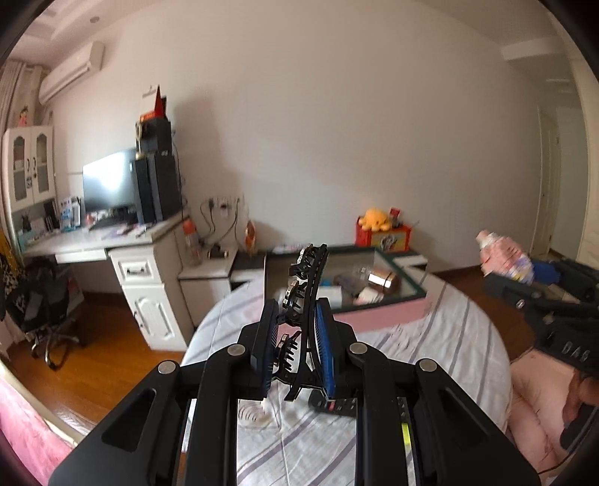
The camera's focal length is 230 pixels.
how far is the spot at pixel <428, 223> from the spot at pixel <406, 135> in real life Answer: approx 0.677 metres
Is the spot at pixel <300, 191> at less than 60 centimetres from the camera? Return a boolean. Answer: false
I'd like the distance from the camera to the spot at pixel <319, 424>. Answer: Maybe 0.201 metres.
